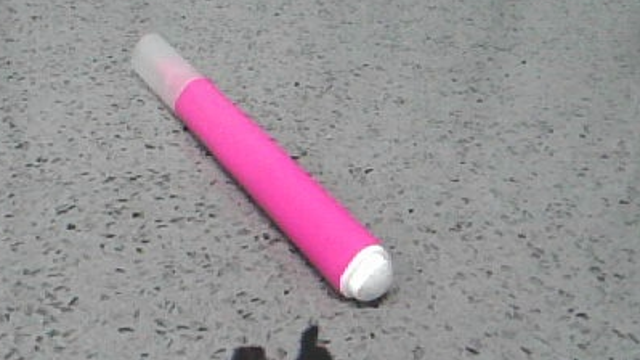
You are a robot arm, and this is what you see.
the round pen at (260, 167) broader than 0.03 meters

No

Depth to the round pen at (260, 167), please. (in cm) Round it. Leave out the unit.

22

